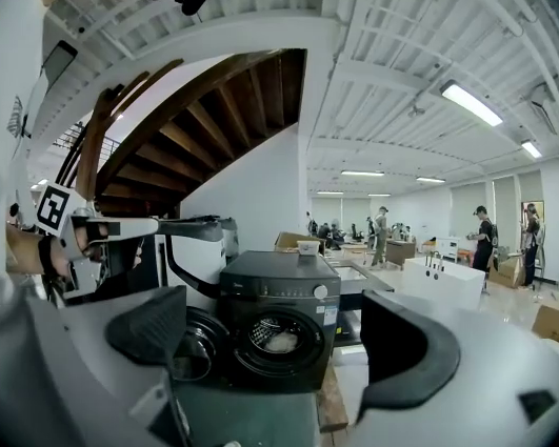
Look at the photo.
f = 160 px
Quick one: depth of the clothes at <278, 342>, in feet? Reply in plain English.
It's 2.9 feet away.

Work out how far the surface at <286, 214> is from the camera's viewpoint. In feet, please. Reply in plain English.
About 7.2 feet from the camera.

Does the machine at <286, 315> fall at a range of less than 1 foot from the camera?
no

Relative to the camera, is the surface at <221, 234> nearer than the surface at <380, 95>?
yes

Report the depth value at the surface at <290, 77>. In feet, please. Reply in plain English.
I'd estimate 4.0 feet.

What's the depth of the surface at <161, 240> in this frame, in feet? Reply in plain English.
Approximately 2.7 feet.

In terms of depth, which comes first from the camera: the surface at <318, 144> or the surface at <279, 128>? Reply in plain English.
The surface at <279, 128> is the nearer one.

